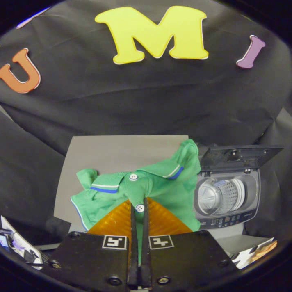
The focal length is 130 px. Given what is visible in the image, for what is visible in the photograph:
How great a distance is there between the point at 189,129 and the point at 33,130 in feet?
3.72

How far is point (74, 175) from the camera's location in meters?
0.32

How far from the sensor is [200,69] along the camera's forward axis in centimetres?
43.3

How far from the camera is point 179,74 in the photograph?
18.62 inches

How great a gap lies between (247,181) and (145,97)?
0.72 metres

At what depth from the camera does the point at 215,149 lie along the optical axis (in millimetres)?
350

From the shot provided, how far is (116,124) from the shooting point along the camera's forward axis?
2.650ft

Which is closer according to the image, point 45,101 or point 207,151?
point 207,151

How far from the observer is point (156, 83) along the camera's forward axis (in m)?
0.53

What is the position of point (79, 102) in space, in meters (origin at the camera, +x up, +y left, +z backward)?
(0.268, 0.348, -0.601)

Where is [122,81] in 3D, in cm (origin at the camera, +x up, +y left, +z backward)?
(32.3, 10.1, -50.4)

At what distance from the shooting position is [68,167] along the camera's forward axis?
0.33m

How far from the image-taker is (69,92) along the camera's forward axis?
20.54 inches

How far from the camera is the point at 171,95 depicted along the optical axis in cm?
60.5

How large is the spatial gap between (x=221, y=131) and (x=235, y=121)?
0.16 meters

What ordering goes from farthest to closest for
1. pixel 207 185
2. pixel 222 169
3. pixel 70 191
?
pixel 207 185 > pixel 222 169 > pixel 70 191

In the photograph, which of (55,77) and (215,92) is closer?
(55,77)

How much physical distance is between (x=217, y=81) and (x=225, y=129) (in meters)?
0.49

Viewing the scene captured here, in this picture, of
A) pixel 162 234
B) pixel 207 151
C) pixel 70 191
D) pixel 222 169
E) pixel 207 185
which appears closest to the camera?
pixel 162 234

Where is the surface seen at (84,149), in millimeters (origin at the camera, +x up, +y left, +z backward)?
(-13, 183, -363)

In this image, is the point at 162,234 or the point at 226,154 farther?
the point at 226,154

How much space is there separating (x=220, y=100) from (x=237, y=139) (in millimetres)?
488

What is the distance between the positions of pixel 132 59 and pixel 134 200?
1.686 feet
